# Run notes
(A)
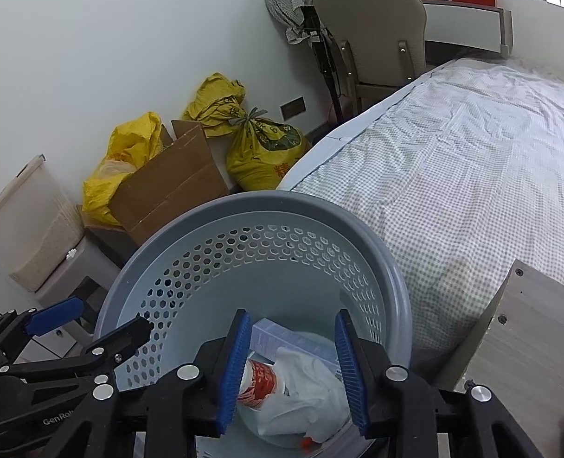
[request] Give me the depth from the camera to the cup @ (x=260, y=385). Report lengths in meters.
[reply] 0.315 m.
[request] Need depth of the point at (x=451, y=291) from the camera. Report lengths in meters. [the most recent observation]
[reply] 0.287 m.
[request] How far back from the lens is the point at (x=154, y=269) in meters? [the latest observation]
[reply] 0.277 m.
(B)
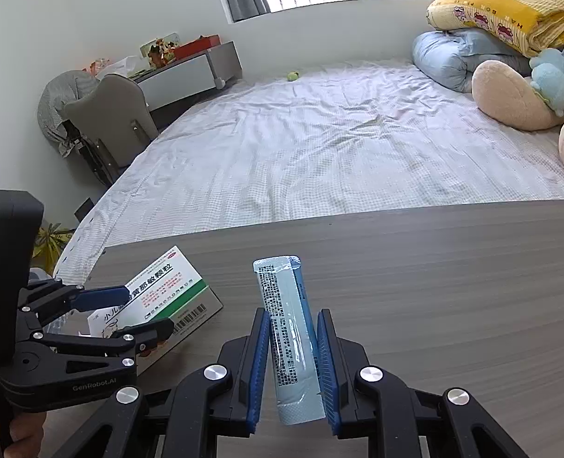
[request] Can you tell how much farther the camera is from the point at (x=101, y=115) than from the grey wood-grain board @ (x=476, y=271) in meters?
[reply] 0.866 m.
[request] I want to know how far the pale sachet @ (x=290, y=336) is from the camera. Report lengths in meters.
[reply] 0.113 m.
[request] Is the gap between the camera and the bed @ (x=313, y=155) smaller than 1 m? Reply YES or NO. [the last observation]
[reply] YES.
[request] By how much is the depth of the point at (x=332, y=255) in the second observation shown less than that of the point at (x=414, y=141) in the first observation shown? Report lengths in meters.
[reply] 0.235 m.
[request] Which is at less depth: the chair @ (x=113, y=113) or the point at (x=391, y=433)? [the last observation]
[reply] The point at (x=391, y=433).
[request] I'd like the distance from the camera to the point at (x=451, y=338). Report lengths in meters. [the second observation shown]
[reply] 0.164 m.
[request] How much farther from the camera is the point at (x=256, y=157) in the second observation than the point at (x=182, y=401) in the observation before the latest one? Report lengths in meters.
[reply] 0.595 m.
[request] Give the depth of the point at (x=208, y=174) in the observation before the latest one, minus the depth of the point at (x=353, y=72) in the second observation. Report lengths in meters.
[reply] -0.201 m.
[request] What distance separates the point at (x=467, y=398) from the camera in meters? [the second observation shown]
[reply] 0.056 m.
